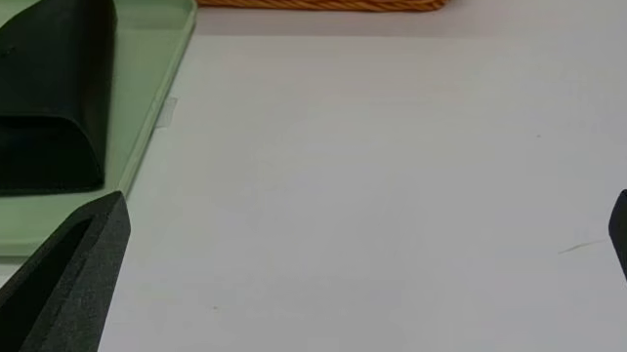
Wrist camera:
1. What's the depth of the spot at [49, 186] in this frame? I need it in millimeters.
~284 mm.
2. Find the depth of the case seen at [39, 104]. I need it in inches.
~10.9 in.
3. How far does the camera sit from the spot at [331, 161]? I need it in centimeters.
~31.4 cm.
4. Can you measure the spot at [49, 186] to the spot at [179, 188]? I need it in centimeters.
~5.7 cm.
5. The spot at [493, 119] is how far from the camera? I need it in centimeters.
~34.5 cm.
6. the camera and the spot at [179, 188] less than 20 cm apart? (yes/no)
No.
